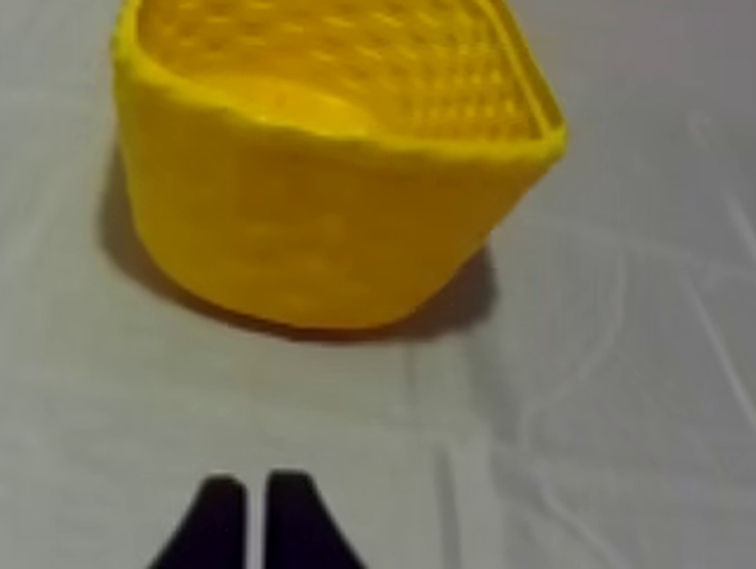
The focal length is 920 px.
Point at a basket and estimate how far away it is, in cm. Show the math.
Location: (334, 165)
Edges: (114, 56), (522, 192)
Span in pixels = √((522 - 114)² + (192 - 56)²) = 430 px
Real span ≈ 15.6 cm
Distance from the camera = focal length · real span / span in pixels = 920 · 15.6 / 430 = 33.4 cm
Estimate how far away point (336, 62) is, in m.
0.49
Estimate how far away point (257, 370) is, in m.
0.36
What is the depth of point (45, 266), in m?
0.37
